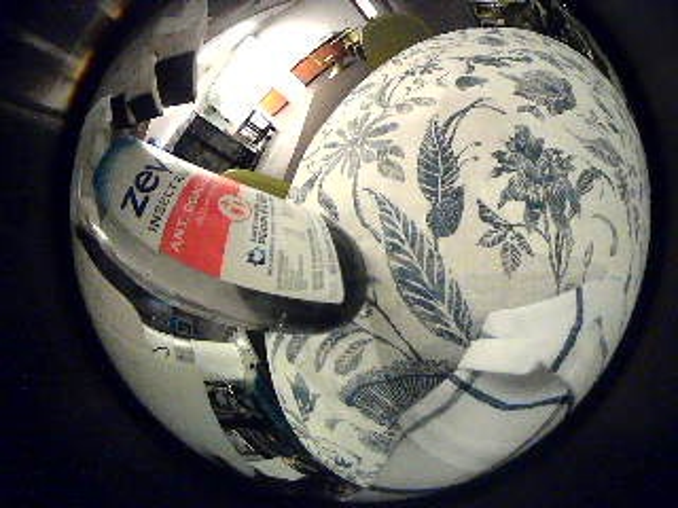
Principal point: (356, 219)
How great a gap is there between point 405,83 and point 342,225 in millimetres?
202

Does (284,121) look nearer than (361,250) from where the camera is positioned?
No

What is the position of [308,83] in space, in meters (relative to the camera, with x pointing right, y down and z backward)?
(-1.630, -4.020, -3.957)

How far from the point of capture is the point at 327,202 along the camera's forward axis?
158mm

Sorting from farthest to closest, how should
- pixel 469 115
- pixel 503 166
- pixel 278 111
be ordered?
pixel 278 111, pixel 469 115, pixel 503 166

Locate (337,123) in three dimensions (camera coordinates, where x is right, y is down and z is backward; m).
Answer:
(-0.033, -0.129, -0.213)

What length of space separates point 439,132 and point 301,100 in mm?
4763

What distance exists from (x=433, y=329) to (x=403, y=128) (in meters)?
0.165

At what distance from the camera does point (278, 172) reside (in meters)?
2.222

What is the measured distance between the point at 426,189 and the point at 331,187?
3.77 inches

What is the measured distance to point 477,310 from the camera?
2.53 inches

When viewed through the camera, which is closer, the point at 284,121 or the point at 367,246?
the point at 367,246

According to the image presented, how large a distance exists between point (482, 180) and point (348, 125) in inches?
6.77

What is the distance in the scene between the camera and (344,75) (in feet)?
8.971

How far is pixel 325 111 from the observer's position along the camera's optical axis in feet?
7.368

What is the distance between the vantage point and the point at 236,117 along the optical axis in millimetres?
3286

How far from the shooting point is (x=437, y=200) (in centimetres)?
10.2

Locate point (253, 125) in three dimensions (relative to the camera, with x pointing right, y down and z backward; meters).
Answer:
(-2.692, -2.168, -3.195)

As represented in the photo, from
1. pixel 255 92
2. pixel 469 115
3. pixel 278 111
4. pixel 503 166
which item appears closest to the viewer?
pixel 503 166

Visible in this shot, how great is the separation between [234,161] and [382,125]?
389.4 centimetres

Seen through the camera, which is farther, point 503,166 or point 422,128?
point 422,128

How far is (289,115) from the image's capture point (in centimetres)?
352.0

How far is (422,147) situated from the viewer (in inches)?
4.85
